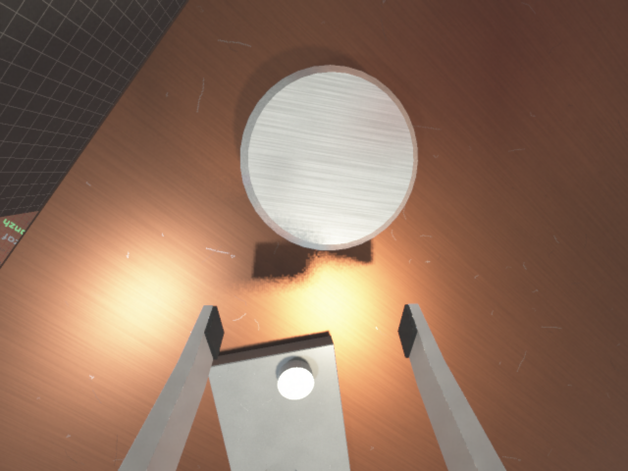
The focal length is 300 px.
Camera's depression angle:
76°
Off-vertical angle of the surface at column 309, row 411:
90°
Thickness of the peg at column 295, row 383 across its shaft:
2 cm
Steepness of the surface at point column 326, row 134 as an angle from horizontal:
0°
